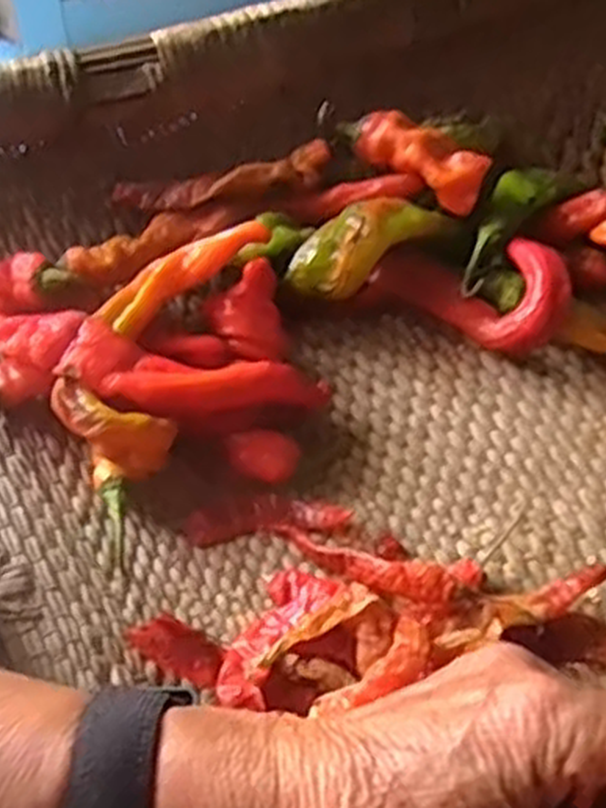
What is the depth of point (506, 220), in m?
0.469
